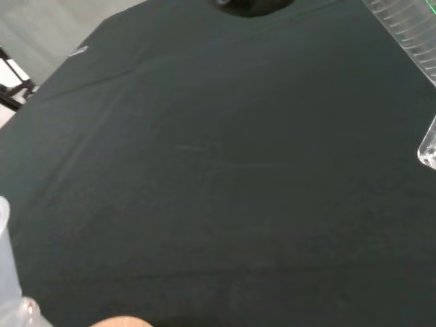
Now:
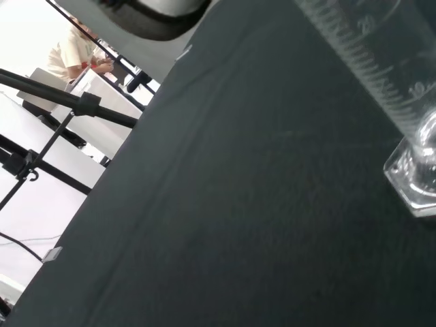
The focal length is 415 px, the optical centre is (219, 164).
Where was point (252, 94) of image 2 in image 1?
[154, 110]
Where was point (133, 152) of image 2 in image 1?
[21, 134]
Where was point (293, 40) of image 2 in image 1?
[192, 75]
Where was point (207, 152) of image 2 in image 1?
[110, 149]
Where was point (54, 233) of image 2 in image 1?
out of view
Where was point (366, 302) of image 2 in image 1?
[229, 255]
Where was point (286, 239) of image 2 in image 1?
[180, 218]
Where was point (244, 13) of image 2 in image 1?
[147, 35]
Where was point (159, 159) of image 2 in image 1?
[55, 146]
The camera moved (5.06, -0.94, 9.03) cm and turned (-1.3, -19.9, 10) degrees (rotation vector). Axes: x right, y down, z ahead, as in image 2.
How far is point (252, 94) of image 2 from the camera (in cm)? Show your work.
In image 1: (154, 110)
Lens distortion: small
Corrected for the turn = (154, 110) rotated by (1.3, 19.9, -10) degrees = (290, 100)
Disparity in x = 290 − 252 = 38 px
Pixels from centre = 290 − 219 = 71 px
Depth = (focal length × move right − pixels from centre × move ahead) / disparity = (415 × 5.06 − 71 × 9.03) / 38 = (2099.9 − 641.13) / 38 = 1458.77 / 38 = 38.4 cm
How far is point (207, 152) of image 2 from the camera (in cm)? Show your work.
In image 1: (110, 149)
Lens distortion: small
Corrected for the turn = (110, 149) rotated by (1.3, 19.9, -10) degrees = (254, 146)
Disparity in x = 254 − 207 = 47 px
Pixels from centre = 254 − 219 = 35 px
Depth = (focal length × move right − pixels from centre × move ahead) / disparity = (415 × 5.06 − 35 × 9.03) / 47 = (2099.9 − 316.05) / 47 = 1783.85 / 47 = 38.0 cm
